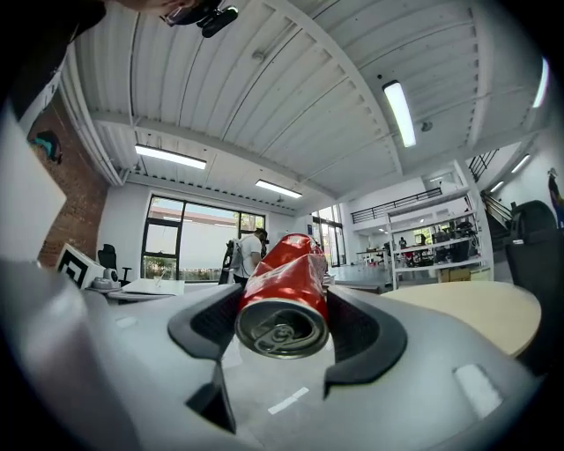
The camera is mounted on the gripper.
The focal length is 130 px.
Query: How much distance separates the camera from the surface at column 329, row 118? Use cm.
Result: 150.0cm
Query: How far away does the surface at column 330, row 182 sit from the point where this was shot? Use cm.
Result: 313.6cm
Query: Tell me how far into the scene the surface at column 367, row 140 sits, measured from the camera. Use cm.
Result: 180.7cm
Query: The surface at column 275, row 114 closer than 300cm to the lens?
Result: yes
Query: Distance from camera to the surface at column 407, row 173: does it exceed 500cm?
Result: no
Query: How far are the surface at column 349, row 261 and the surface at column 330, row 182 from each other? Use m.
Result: 3.942m
